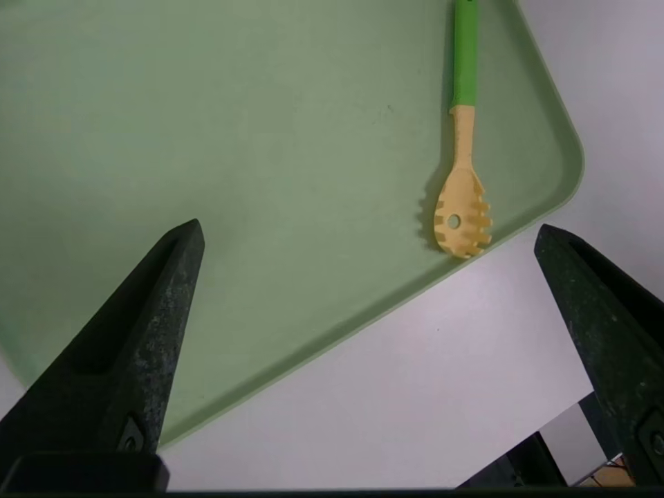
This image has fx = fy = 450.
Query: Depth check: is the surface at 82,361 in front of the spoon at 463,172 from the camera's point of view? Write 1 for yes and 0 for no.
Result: 1
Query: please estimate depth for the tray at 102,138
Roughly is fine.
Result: 26 cm
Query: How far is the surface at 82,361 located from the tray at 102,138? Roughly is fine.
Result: 23 cm
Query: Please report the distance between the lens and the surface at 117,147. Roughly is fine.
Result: 27 cm
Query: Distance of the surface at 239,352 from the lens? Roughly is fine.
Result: 28 cm
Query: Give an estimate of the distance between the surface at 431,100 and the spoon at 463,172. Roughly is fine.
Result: 5 cm
